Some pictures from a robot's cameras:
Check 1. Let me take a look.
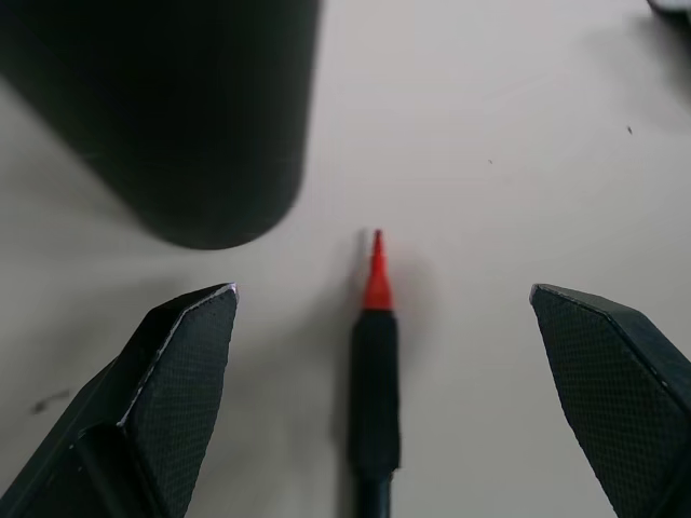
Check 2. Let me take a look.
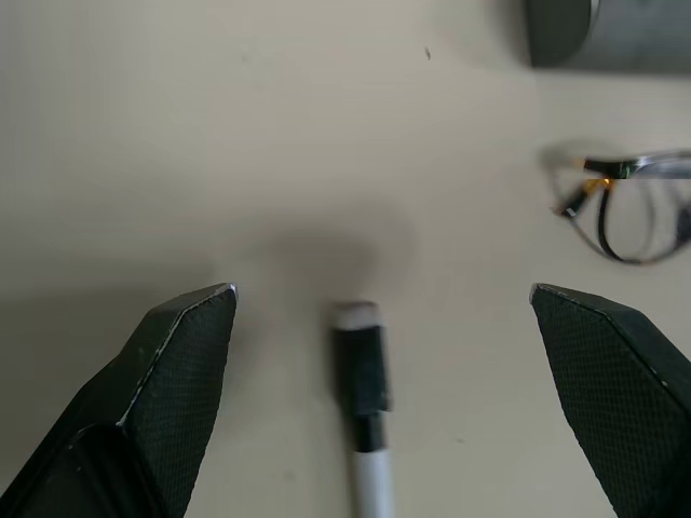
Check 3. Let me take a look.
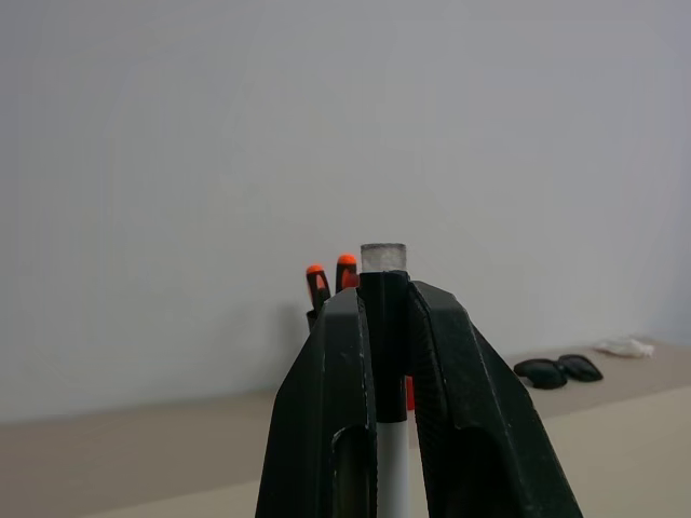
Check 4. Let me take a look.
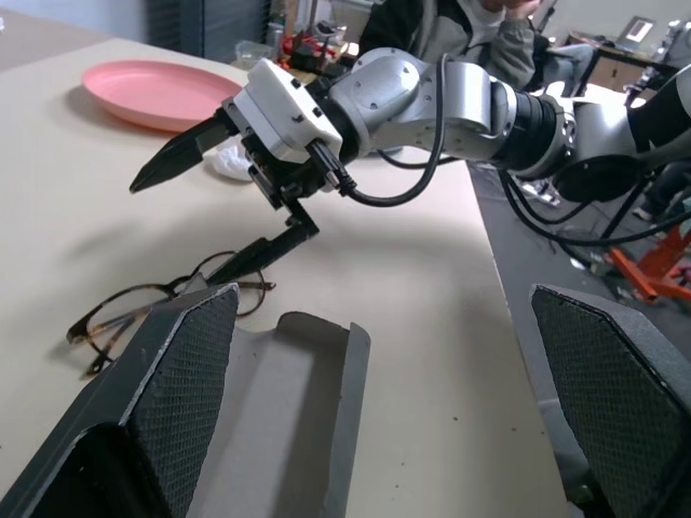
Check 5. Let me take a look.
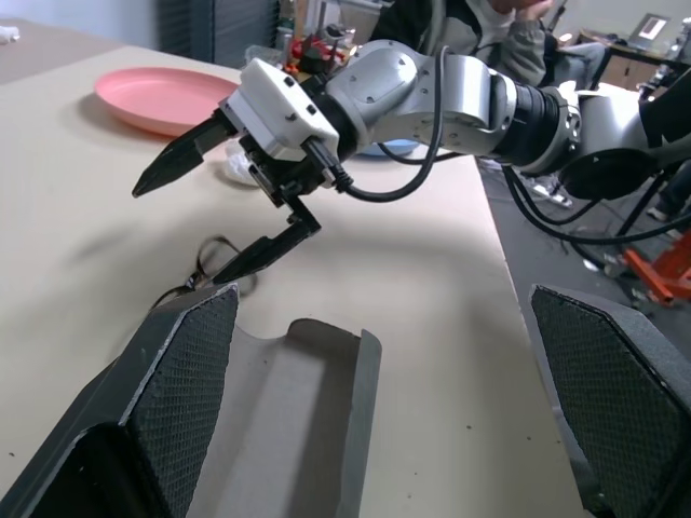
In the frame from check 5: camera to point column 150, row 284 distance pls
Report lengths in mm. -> 283 millimeters.
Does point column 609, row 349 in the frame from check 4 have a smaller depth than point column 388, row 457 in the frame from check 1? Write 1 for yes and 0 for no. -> 1
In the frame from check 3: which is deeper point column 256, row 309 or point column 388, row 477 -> Point column 256, row 309.
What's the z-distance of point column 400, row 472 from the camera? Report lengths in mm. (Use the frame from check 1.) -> 117 millimeters.
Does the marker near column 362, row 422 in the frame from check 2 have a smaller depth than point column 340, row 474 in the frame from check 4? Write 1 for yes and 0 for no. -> 1
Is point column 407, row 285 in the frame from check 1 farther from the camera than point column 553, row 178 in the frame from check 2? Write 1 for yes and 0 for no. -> 0
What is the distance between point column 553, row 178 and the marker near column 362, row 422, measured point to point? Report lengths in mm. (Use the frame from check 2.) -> 115 millimeters.
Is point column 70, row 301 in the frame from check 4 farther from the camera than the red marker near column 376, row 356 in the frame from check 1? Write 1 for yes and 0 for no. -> 1
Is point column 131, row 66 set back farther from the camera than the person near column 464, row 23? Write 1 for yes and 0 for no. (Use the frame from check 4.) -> 0
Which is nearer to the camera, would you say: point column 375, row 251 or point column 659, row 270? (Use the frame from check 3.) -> Point column 375, row 251.
